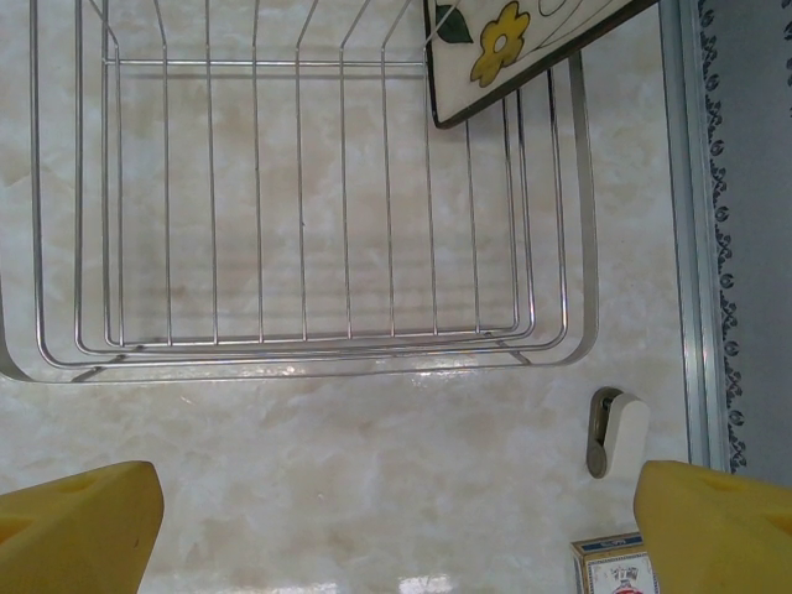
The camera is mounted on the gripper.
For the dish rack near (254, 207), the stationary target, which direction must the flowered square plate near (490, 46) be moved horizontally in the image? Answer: left
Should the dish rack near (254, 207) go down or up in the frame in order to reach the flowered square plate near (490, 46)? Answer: up
